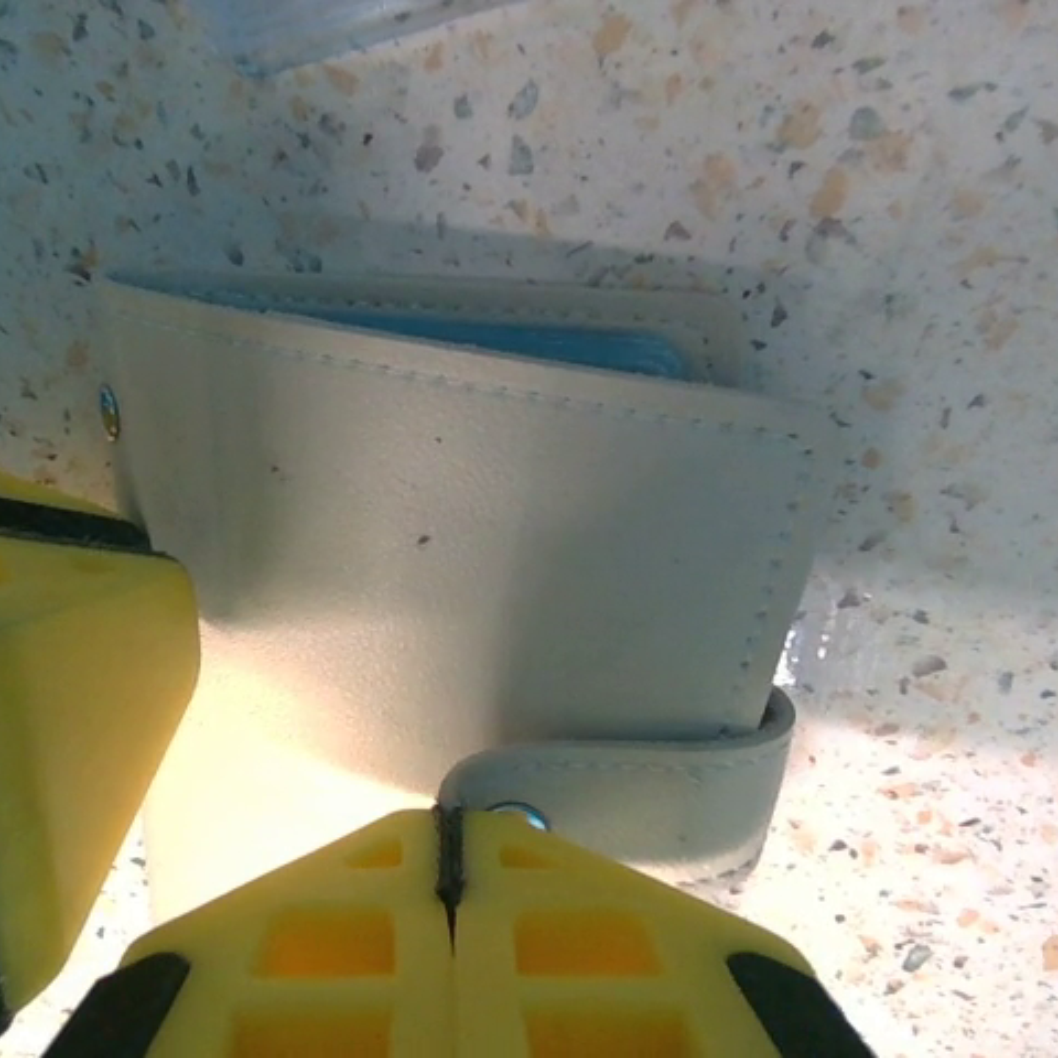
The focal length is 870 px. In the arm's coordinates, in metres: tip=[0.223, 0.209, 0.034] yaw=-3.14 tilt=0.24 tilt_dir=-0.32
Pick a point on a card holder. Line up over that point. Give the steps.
Card holder: at (505, 574)
Going straight down, the gripper lands at: (477, 788)
Gap right in the image ≈ 0.004 m
Gap up in the image ≈ 0.029 m
Image right, in the arm's axes = (cos(yaw), sin(yaw)) = (cos(-3.14), sin(-3.14)) = (-1.000, -0.002)
Image up, in the arm's axes = (-sin(yaw), cos(yaw)) = (0.002, -1.000)
Move = gap right * image right + gap up * image up = 0.004 * (-1.000, -0.002) + 0.029 * (0.002, -1.000) = (-0.004, -0.029) m
Target = tip + move = (0.223, 0.209) + (-0.004, -0.029) = (0.219, 0.180) m
Length of the move = sqrt((-0.004)^2 + (-0.029)^2) = 0.029 m
Lined up before the move (within 0.02 m)? 0.029 >= 0.02, so no
